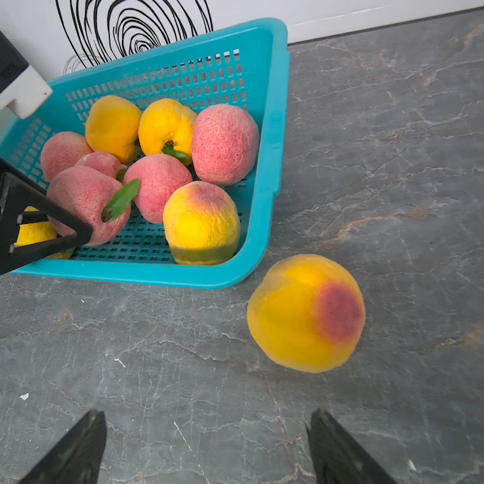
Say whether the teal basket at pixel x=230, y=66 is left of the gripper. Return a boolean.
false
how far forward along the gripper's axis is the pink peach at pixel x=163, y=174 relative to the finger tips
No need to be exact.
approx. 22 cm
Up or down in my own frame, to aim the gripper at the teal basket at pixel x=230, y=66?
up
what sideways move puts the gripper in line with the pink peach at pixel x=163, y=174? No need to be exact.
left: 5 cm
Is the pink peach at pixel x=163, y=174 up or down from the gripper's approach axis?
up
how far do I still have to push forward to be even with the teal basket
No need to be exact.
approx. 30 cm
